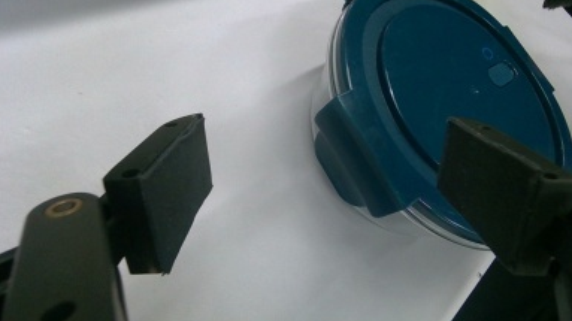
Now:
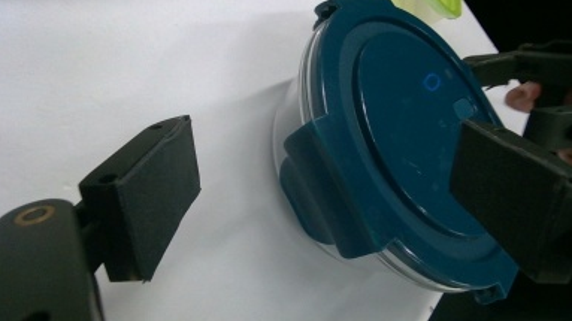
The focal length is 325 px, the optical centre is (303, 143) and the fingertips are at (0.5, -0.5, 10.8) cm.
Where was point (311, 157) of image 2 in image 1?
[338, 130]
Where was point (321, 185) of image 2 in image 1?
[351, 153]
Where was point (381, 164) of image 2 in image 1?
[408, 132]
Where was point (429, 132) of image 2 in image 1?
[459, 99]
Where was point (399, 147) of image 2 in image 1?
[426, 115]
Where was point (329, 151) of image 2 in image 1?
[354, 123]
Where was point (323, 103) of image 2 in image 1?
[347, 80]
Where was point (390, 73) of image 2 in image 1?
[417, 46]
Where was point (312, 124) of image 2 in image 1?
[338, 100]
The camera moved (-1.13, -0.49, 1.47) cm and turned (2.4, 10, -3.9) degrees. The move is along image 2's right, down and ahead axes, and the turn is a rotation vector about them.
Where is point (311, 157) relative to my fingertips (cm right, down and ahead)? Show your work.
In image 1: (338, 130)
Lens distortion: small
Without the rotation = (338, 130) rotated by (-2.4, -10, 3.9) degrees = (281, 144)
Shift in x = 281 - 311 = -30 px
Pixels from centre = 281 - 303 = -22 px
Depth = (focal length · move right - pixels from centre · move ahead) / shift = (325 · (-1.13) - (-22) · 1.47) / (-30) = (-367.25 - (-32.34)) / (-30) = -334.91 / (-30) = 11.2 cm
Right of the camera = (x - centre x) · depth / focal length = (311 - 303) · 11.2 / 325 = 0.3 cm
Down from the camera = (y - centre y) · depth / focal length = (157 - 143) · 11.2 / 325 = 0.5 cm
Offset = (right, down, depth) - fingertips = (0.3, 0.5, 11.2) - (0.5, -0.5, 10.8) = (-0.2, 1.0, 0.4) cm
Would closing now pinch that exact spot? maybe
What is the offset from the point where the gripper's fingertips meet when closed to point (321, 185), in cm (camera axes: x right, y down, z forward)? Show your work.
In image 1: (351, 153)
Lens distortion: small
Without the rotation = (351, 153) rotated by (-2.4, -10, 3.9) degrees = (293, 168)
Shift in x = 293 - 321 = -28 px
Pixels from centre = 293 - 303 = -10 px
Depth = (focal length · move right - pixels from centre · move ahead) / shift = (325 · (-1.13) - (-10) · 1.47) / (-28) = (-367.25 - (-14.7)) / (-28) = -352.55 / (-28) = 12.6 cm
Right of the camera = (x - centre x) · depth / focal length = (321 - 303) · 12.6 / 325 = 0.7 cm
Down from the camera = (y - centre y) · depth / focal length = (185 - 143) · 12.6 / 325 = 1.6 cm
Offset = (right, down, depth) - fingertips = (0.7, 1.6, 12.6) - (0.5, -0.5, 10.8) = (0.2, 2.1, 1.8) cm
Would closing now pinch that exact spot? no
